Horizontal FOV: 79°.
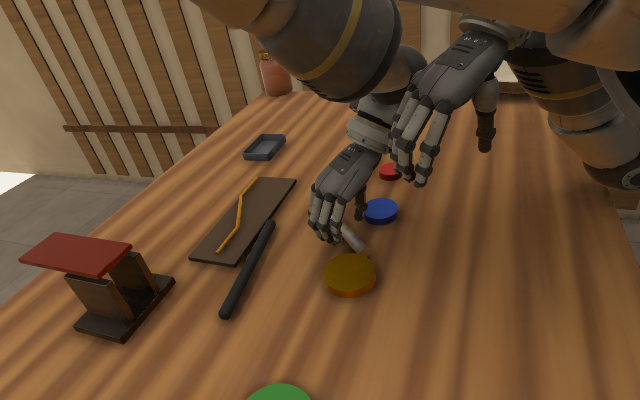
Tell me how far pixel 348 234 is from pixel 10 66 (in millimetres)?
2629

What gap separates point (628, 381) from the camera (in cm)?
33.1

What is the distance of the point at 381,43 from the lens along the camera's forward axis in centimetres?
34.9

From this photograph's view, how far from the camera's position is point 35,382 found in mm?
424

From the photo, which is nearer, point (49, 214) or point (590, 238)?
point (590, 238)

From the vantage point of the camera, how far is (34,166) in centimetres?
275.0

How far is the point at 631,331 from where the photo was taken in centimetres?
36.7

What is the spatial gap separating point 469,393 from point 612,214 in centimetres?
33.0

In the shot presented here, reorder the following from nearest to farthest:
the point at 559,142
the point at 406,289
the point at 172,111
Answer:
the point at 406,289
the point at 559,142
the point at 172,111

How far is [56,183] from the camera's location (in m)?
2.620

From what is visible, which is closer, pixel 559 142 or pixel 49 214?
pixel 559 142

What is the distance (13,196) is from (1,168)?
0.569 metres

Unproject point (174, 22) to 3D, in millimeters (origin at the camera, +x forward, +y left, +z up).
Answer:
(1689, 637, 777)

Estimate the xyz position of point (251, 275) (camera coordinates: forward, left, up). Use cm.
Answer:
(51.1, 9.1, -10.0)

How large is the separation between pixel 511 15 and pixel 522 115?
676 mm

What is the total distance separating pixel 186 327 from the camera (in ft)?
1.494

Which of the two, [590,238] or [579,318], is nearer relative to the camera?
[579,318]

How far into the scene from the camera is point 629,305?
15.34 inches

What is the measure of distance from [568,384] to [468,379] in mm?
83

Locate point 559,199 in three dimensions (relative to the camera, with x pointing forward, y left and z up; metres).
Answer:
(0.541, -0.336, 0.001)

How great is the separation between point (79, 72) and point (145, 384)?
7.176ft

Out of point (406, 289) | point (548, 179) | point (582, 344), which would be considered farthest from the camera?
point (548, 179)

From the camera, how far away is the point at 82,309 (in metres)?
0.508
